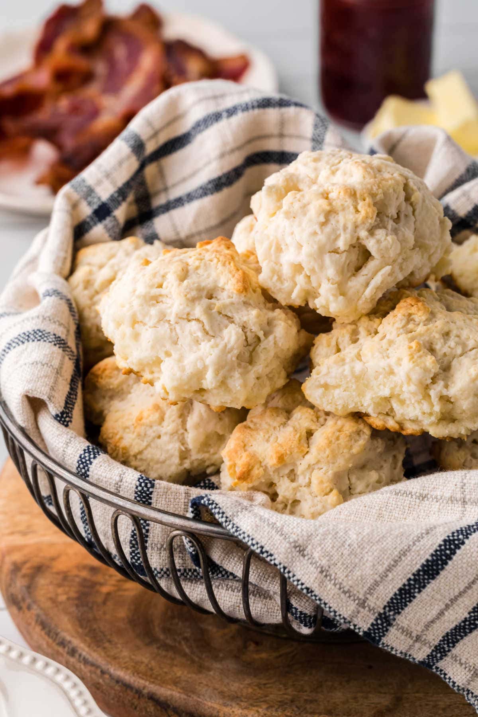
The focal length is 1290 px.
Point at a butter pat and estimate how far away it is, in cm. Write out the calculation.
Position in the image: (400, 114)
Edges: (372, 120), (432, 110)
Size in the image = √((432 - 372)² + (120 - 110)²) = 61 px
Physical size ≈ 3.4 cm
Distance from the camera = focal length · physical size / size in the image = 1290 · 3.4 / 61 = 71.9 cm
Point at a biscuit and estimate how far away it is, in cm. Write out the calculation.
Position in the image: (201, 328)
Edges: (108, 292), (296, 363)
Size in the image = √((296 - 108)² + (363 - 292)²) = 201 px
Physical size ≈ 7.0 cm
Distance from the camera = focal length · physical size / size in the image = 1290 · 7.0 / 201 = 44.9 cm
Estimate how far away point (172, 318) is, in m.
0.44
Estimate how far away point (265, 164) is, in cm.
56.6
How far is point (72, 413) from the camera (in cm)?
47.9
